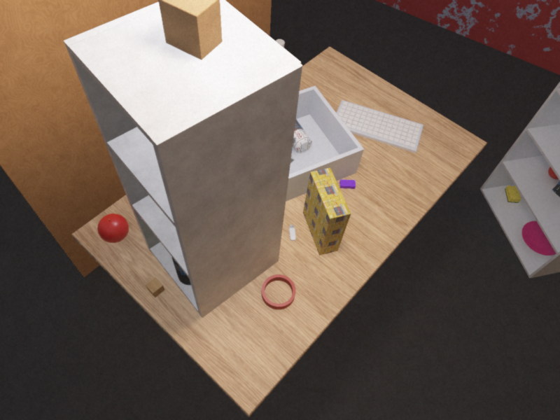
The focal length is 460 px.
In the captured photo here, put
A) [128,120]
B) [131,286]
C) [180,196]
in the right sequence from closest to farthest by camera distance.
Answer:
1. [180,196]
2. [128,120]
3. [131,286]

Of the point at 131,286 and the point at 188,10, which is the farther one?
the point at 131,286

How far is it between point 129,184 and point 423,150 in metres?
0.990

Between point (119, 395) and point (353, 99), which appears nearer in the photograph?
point (353, 99)

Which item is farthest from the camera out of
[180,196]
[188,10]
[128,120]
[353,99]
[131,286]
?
[353,99]

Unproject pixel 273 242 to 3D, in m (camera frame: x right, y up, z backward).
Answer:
(-0.017, -0.083, -1.168)

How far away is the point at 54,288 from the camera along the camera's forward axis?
204.6 cm

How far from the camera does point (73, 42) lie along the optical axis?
27.99 inches

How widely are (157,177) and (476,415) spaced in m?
1.696

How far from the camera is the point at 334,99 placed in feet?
5.445

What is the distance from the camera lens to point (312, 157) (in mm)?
1507

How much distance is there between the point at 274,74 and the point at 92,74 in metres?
0.275

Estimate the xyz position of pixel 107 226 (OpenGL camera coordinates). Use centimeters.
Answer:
(-47.0, -4.5, -124.4)

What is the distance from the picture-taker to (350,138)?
1.412m

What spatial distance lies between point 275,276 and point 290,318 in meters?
0.119

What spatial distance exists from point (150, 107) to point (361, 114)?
108.7 centimetres

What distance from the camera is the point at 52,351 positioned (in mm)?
1902

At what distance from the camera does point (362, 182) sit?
4.813 feet

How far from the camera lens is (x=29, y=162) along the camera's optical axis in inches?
57.37

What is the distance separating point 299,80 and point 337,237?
60.2 centimetres

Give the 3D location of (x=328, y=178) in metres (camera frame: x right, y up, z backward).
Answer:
(0.129, 0.084, -1.210)

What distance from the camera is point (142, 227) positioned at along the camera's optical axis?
46.58 inches

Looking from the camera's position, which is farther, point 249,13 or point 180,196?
point 249,13
